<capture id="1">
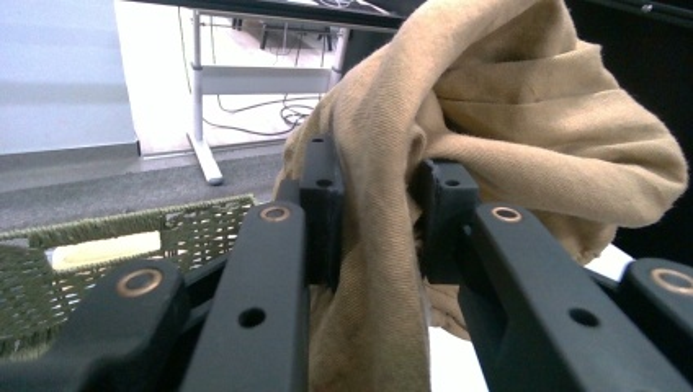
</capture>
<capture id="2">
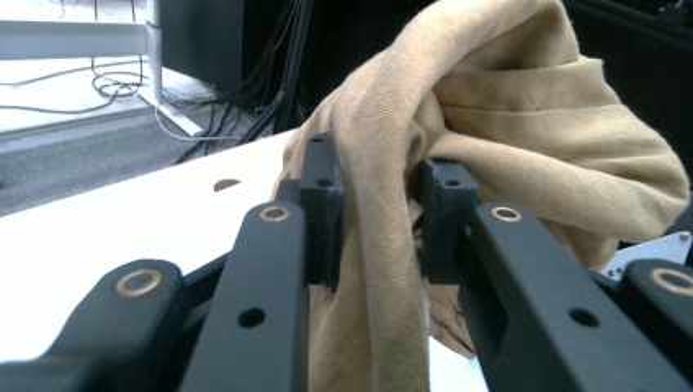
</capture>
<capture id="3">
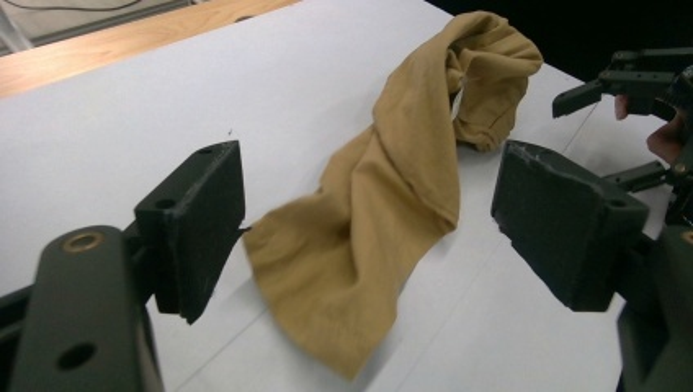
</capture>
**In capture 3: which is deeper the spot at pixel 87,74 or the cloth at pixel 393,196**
the spot at pixel 87,74

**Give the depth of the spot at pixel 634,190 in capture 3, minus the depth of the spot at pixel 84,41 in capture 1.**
-99.2 cm

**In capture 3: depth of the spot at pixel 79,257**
6.4 cm

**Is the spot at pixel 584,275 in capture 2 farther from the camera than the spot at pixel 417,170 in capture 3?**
nope

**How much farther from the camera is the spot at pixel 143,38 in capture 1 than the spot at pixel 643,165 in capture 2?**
140.5 cm

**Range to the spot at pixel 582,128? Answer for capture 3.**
41.8 cm

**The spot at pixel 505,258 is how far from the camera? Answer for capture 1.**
6.6 cm

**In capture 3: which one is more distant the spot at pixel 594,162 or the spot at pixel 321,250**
the spot at pixel 594,162

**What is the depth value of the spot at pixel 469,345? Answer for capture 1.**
40.0 cm

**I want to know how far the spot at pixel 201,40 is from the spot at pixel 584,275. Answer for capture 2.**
203.0 cm

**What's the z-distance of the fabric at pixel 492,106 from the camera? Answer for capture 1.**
11.6 cm

